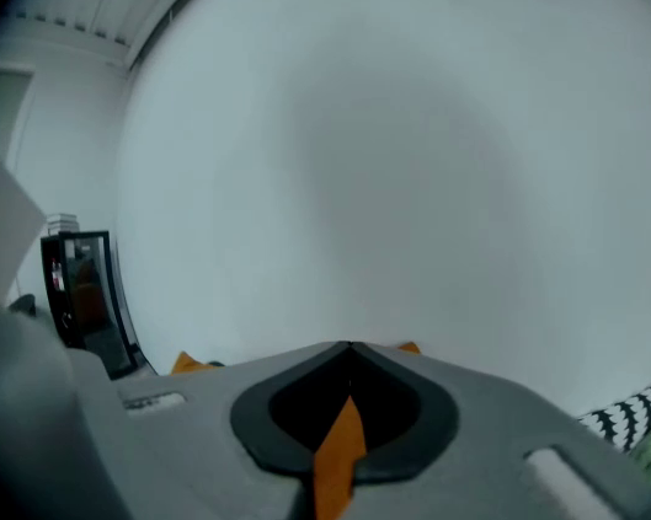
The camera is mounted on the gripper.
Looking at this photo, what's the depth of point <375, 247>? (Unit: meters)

0.196

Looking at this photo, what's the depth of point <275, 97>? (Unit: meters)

0.219

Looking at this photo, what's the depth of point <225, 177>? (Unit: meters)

0.287

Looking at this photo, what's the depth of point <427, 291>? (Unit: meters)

0.180

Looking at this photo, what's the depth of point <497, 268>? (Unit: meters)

0.141

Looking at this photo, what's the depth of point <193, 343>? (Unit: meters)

0.452

